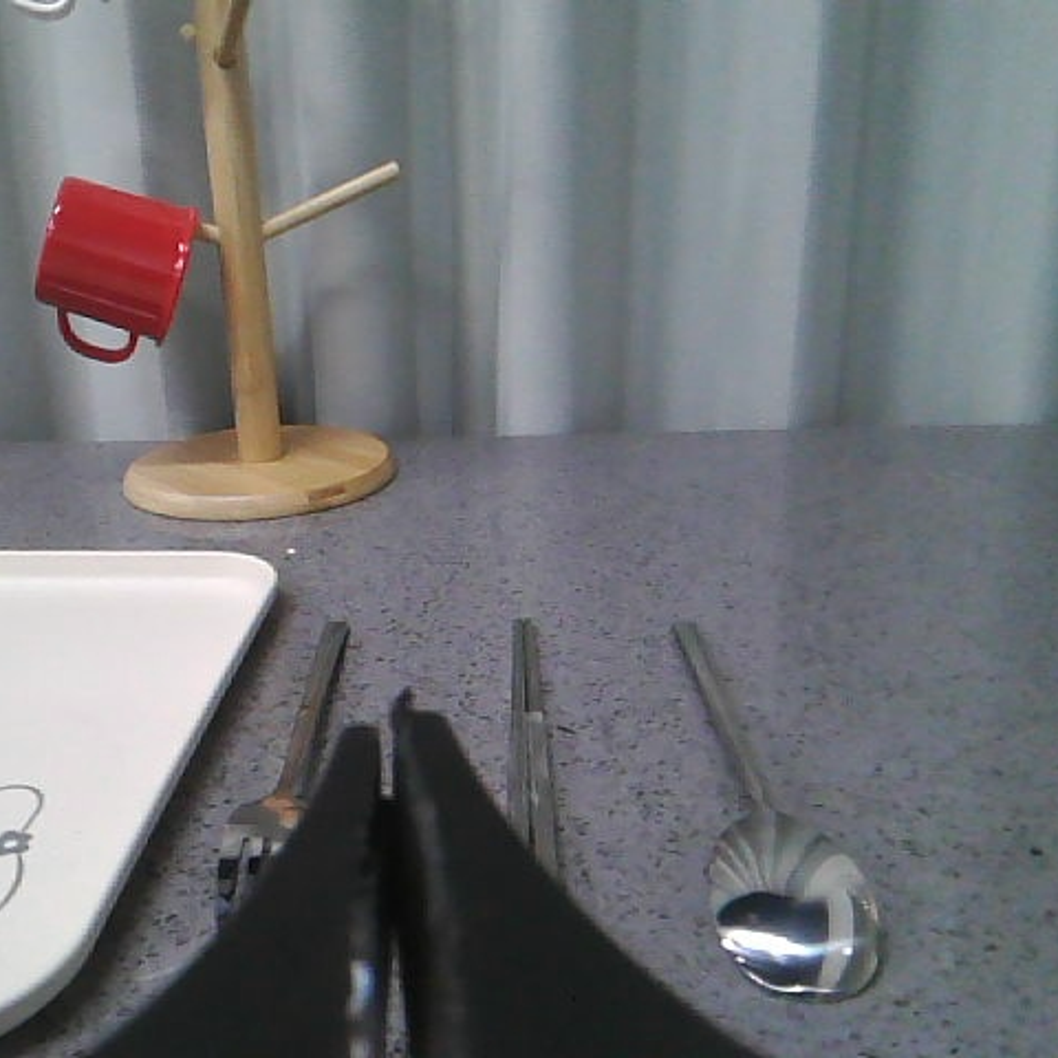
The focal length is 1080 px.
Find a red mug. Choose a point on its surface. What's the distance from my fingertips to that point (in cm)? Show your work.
Where the fingertips would meet: pixel (402, 801), depth ≈ 11.7 cm
Red mug: pixel (113, 258), depth ≈ 51.9 cm
Ahead = object depth - fingertip depth = 51.9 - 11.7 = 40.2 cm
Right of the fingertips ≈ -12.7 cm
Down from the fingertips ≈ -14.9 cm
Straight-line distance = √(ahead² + right² + down²) = √(40.2² + (-12.7)² + (-14.9)²) = 44.7 cm
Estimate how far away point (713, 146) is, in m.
0.61
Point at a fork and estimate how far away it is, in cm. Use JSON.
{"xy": [261, 825], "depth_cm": 26.6}
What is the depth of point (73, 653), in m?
0.41
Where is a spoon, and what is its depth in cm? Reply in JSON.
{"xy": [794, 909], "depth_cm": 24.9}
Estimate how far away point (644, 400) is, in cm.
66.8
